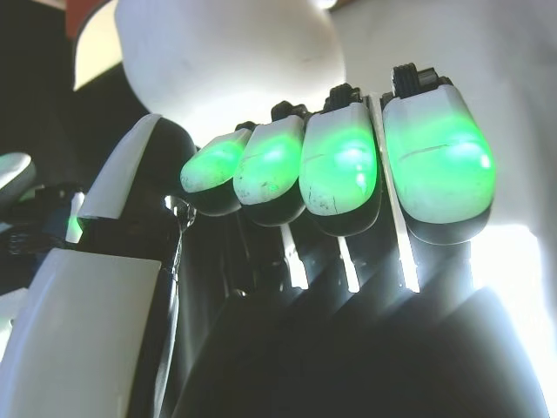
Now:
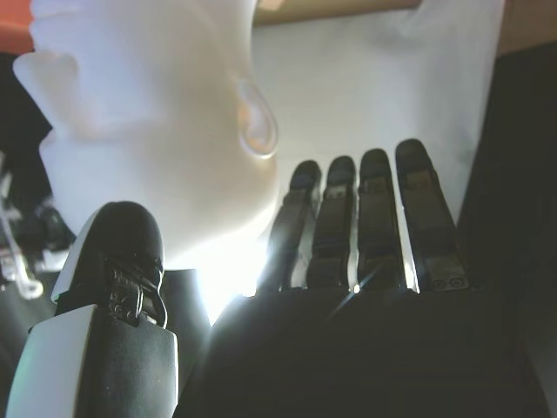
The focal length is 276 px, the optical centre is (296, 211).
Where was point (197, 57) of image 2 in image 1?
out of view
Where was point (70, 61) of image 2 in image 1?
out of view
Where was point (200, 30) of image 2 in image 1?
out of view
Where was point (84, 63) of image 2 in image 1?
out of view
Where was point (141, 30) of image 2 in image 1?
out of view
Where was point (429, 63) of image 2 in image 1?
out of view
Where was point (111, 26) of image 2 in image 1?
out of view
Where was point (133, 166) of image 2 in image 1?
out of view
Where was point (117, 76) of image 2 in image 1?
out of view
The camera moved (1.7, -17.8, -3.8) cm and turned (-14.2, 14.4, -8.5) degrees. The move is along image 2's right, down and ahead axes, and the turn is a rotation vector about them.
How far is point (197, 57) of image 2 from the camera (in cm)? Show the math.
Same point in image 1: out of view, so can't triangulate
Estimated depth ≈ 17.0 cm
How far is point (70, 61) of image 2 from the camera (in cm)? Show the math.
Same point in image 1: out of view, so can't triangulate
Estimated depth ≈ 14.3 cm
